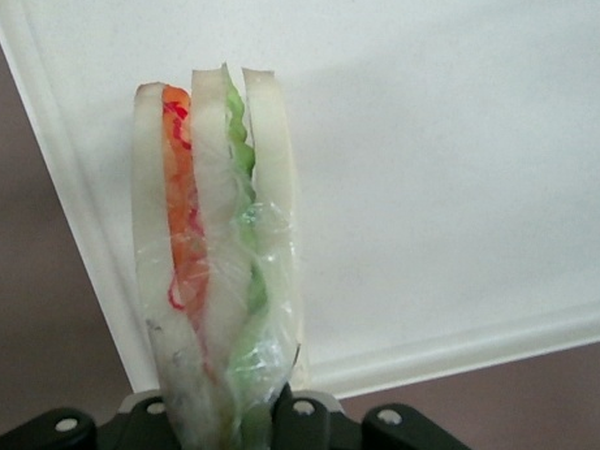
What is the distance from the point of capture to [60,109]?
230 mm

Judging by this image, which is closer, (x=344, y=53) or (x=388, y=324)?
(x=344, y=53)

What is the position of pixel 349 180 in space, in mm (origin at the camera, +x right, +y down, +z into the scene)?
(25, -23, 258)

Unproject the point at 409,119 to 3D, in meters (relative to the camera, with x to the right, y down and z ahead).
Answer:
(0.054, -0.052, 0.250)

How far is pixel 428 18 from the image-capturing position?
0.235 m

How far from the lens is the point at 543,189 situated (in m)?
0.271

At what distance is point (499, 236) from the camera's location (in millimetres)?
278

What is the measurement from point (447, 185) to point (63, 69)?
0.643 ft

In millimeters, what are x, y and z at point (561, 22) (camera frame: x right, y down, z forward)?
(124, -96, 242)

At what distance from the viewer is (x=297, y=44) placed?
0.762 feet

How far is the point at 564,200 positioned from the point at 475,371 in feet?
0.367

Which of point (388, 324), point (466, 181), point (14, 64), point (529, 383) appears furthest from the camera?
point (529, 383)

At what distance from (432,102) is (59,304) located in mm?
223

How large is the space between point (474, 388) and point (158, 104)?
26.5 centimetres

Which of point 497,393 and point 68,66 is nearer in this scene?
point 68,66

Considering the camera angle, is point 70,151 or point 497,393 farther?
point 497,393

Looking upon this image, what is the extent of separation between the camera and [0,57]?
0.731ft

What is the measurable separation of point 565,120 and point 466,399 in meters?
0.172

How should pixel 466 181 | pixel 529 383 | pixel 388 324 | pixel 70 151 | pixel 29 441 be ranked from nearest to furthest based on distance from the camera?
pixel 29 441 < pixel 70 151 < pixel 466 181 < pixel 388 324 < pixel 529 383

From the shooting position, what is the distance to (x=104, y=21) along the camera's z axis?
21.9 cm

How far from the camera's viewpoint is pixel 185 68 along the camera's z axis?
230 mm

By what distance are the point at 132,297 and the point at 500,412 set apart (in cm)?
23.3

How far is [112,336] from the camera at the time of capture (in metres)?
0.272
